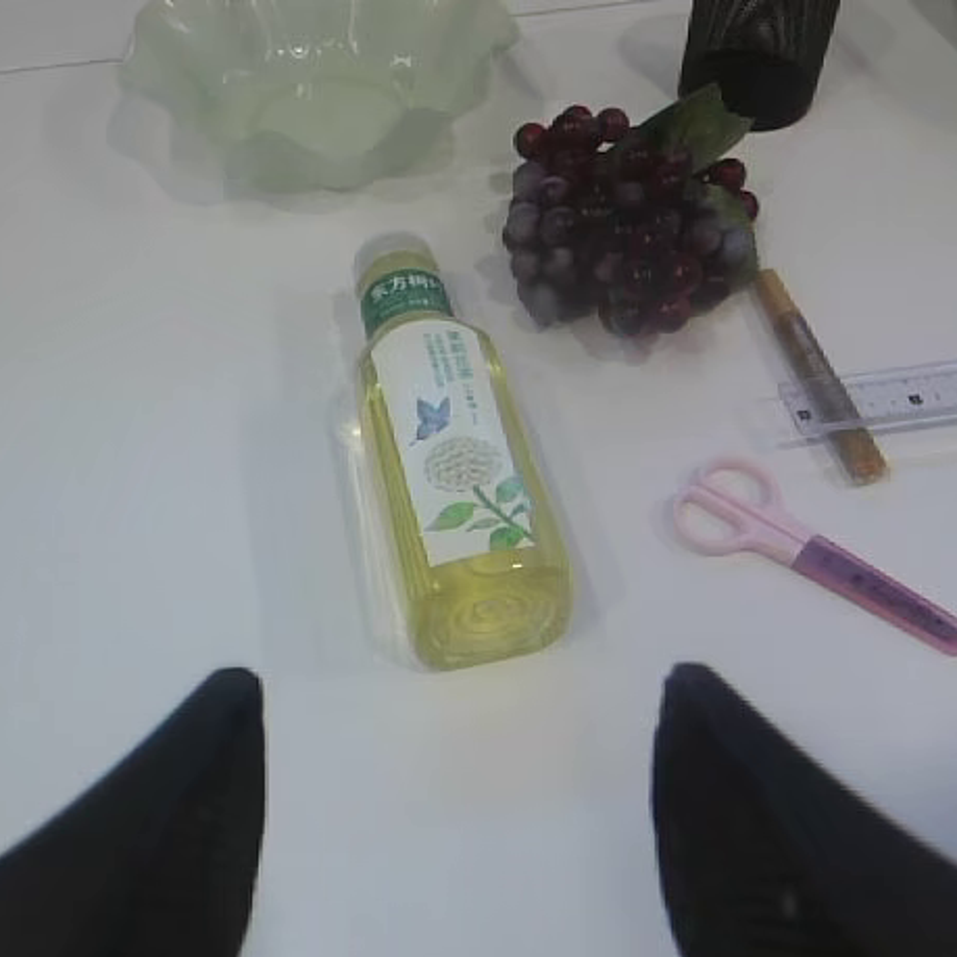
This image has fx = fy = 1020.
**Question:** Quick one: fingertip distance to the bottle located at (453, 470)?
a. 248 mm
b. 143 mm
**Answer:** a. 248 mm

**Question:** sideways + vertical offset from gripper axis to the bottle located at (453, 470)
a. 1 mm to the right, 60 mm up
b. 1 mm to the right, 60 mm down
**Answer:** b. 1 mm to the right, 60 mm down

